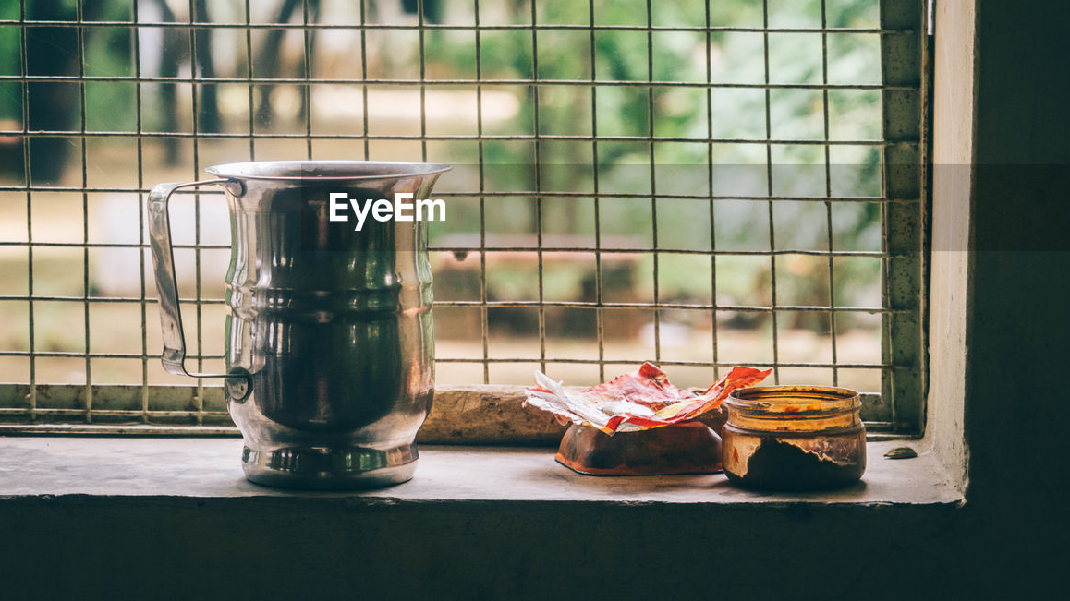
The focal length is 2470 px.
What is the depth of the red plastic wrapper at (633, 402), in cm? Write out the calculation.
Opposite edges: (526, 391), (771, 371)
Actual span ≈ 15.7 cm
Span in the image = sqrt((771 - 526)^2 + (391 - 371)^2) = 246 px
Depth = focal length * actual span / span in the image = 2470 * 15.7 / 246 = 157.6 cm
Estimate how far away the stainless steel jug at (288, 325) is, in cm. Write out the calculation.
Opposite edges: (304, 161), (304, 490)
Actual span ≈ 19.9 cm
Span in the image = 490 - 161 = 329 px
Depth = focal length * actual span / span in the image = 2470 * 19.9 / 329 = 149.4 cm
